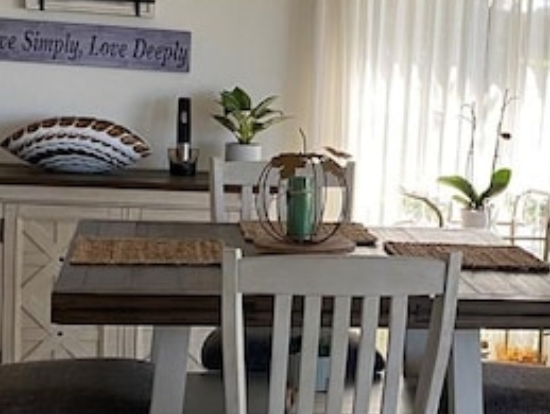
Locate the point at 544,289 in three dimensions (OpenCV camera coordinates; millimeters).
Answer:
(614, 188, 3079)

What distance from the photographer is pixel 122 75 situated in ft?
16.9

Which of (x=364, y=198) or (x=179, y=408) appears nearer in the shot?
(x=179, y=408)

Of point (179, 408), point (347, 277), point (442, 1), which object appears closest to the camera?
point (347, 277)

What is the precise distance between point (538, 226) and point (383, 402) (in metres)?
2.77

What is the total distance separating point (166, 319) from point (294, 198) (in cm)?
73

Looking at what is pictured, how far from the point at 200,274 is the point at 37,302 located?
5.99 feet

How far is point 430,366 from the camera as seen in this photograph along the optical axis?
8.44ft

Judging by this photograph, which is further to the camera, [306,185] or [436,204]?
[436,204]

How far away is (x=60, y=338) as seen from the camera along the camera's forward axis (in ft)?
15.6

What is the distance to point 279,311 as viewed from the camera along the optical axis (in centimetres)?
243

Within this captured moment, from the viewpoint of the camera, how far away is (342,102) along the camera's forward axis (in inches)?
201

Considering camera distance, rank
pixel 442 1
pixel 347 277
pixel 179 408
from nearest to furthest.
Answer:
pixel 347 277
pixel 179 408
pixel 442 1

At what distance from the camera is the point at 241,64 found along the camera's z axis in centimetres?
519

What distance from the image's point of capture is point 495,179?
4.96m

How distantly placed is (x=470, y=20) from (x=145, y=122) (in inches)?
50.0

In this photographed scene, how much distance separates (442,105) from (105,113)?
126 cm

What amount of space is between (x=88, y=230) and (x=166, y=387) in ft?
2.66

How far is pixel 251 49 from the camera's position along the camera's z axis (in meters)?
5.18

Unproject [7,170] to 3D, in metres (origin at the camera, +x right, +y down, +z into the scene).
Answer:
(-0.91, -0.12, 4.84)

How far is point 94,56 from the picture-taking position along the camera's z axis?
5.13 m

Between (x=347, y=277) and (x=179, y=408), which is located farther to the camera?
(x=179, y=408)

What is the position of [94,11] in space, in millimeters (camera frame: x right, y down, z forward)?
(-648, -706, 5100)
